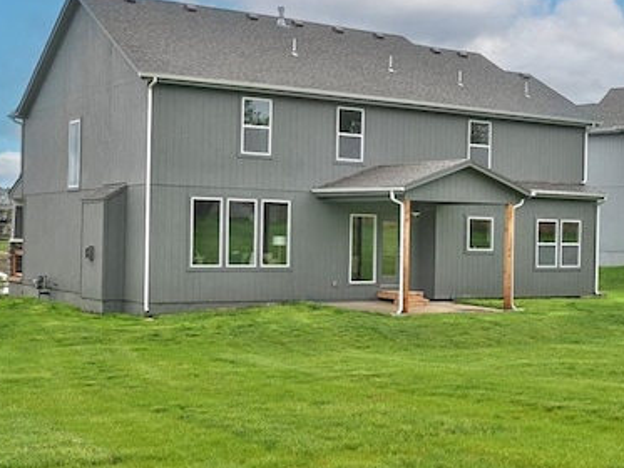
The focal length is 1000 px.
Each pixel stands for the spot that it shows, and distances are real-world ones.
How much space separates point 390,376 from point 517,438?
4224 millimetres

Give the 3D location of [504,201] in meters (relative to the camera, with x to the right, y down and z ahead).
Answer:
(4.37, -0.74, 22.61)

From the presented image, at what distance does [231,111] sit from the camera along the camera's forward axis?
2238 cm

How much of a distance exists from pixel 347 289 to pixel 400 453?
636 inches

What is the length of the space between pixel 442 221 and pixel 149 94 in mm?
8047

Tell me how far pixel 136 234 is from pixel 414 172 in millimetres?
6310

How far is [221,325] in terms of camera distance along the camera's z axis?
62.1ft

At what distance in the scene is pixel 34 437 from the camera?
858cm

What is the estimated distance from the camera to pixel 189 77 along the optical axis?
70.2 ft

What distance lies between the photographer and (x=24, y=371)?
45.1ft

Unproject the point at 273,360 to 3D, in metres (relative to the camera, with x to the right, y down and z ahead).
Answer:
(-0.58, 1.90, 15.03)

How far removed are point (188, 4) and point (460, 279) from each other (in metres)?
9.88

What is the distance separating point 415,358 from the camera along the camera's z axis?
50.9 feet

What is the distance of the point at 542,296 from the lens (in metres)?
26.7

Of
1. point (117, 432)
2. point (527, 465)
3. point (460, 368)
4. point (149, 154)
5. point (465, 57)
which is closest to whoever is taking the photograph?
point (527, 465)

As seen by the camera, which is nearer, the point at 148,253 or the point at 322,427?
the point at 322,427

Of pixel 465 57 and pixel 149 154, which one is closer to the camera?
pixel 149 154

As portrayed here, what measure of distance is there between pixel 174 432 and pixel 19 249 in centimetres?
2218

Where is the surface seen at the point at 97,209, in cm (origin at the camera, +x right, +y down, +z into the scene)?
(-478, -54, 2232)

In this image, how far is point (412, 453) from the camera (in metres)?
7.83

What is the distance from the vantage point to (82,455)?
7.81m

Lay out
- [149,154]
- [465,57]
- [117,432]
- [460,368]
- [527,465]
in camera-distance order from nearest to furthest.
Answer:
[527,465], [117,432], [460,368], [149,154], [465,57]

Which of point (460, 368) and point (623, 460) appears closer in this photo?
point (623, 460)
